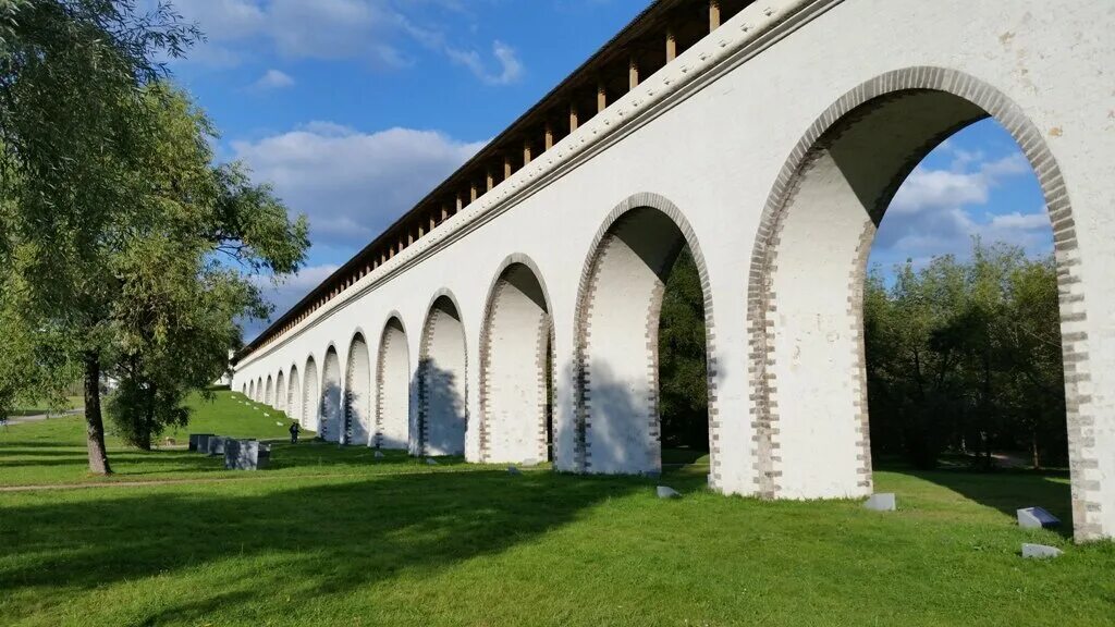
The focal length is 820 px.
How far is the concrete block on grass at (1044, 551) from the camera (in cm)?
689.1
